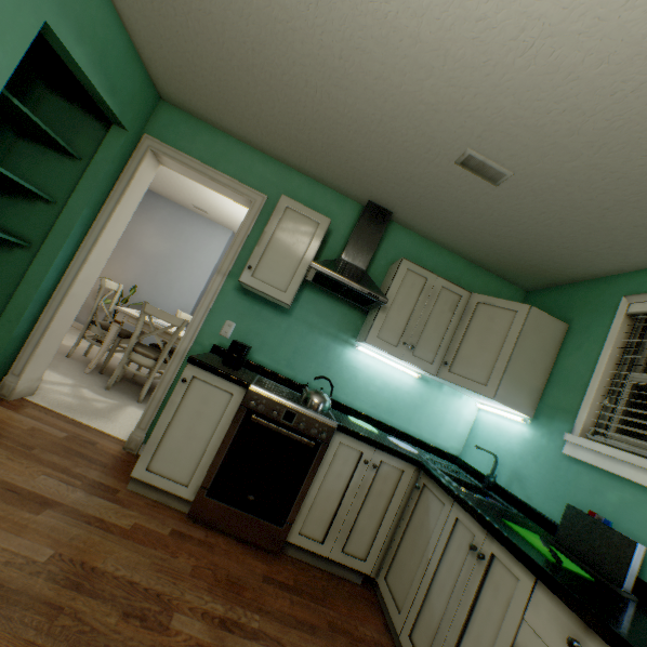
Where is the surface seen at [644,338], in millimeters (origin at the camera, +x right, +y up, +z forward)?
(1836, -83, 1957)

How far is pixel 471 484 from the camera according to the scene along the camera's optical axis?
233cm

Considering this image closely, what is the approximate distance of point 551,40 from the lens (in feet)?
3.77

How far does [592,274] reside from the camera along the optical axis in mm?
2314

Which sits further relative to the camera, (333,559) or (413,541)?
(333,559)

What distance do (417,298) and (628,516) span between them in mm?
1620

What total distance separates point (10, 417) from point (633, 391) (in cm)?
370

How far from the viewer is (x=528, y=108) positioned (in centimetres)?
141

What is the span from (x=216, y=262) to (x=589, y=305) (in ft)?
16.6

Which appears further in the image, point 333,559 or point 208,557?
point 333,559

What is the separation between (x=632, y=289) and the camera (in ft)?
6.68

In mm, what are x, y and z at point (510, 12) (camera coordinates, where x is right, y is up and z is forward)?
(615, 1025, 1126)

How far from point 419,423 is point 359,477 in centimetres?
86

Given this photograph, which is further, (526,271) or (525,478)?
(526,271)

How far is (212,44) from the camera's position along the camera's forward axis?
1896 mm

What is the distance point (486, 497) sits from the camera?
2080mm

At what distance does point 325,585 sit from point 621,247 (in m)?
2.61

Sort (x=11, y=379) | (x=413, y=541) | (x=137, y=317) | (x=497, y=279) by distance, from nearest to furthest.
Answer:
1. (x=413, y=541)
2. (x=11, y=379)
3. (x=497, y=279)
4. (x=137, y=317)

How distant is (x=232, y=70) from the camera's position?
202 centimetres

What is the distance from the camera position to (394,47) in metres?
1.43

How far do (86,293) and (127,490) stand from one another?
157 centimetres

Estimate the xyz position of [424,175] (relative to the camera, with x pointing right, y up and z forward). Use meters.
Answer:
(0.63, 0.92, 2.13)

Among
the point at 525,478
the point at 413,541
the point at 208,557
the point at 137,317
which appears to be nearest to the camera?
the point at 208,557
